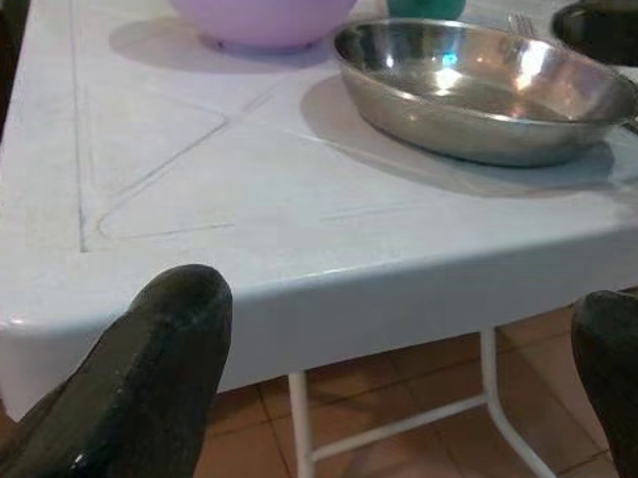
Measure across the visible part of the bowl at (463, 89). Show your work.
Real span ≈ 12.8 cm
Edges: (340, 64), (620, 123)
Span in pixels = √((620 - 340)² + (123 - 64)²) = 286 px
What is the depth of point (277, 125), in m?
0.247
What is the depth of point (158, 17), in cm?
37.9
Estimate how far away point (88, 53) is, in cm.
30.0
